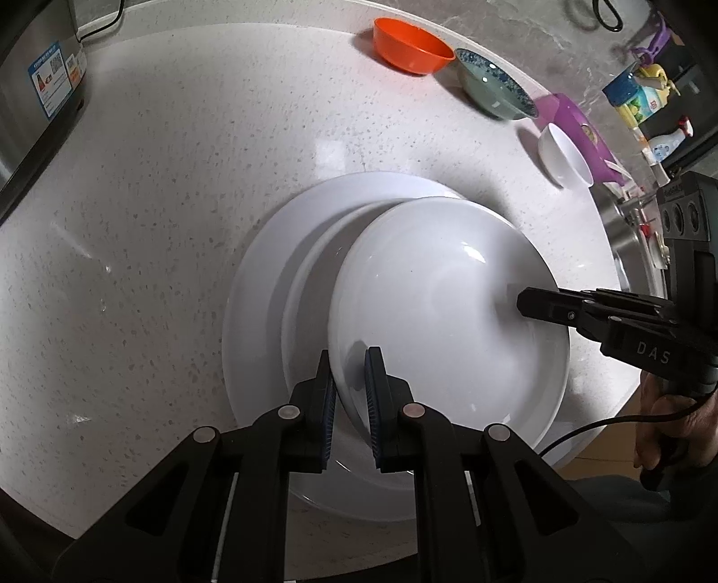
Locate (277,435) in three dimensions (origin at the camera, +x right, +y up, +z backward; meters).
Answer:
(-0.021, -0.040, -0.065)

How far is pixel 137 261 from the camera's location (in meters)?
0.129

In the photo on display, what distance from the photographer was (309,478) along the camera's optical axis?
0.398 feet

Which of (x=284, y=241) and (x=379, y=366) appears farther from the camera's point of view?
(x=284, y=241)

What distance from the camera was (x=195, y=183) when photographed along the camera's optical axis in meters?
0.153

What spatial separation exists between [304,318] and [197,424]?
0.286 ft

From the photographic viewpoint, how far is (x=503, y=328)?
0.508 ft

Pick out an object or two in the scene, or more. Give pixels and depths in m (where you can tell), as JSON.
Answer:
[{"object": "larger white plate", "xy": [265, 278], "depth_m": 0.144}, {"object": "orange bowl", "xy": [411, 45]}, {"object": "small white bowl", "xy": [566, 155]}, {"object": "steel rice cooker", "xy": [32, 90]}, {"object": "blue-patterned green bowl", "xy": [494, 88]}]

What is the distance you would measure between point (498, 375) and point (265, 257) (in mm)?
157

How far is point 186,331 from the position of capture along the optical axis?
13.0cm

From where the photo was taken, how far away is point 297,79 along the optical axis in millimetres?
208

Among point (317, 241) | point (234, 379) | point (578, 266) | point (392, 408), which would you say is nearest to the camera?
point (392, 408)

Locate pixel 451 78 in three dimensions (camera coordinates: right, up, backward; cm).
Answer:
(14.6, 31.4, -30.4)

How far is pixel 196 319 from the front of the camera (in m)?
0.134

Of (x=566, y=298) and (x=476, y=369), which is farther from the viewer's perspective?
(x=476, y=369)

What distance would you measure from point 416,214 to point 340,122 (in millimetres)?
130

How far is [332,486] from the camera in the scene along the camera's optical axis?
122mm

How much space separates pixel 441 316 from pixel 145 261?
0.180 metres
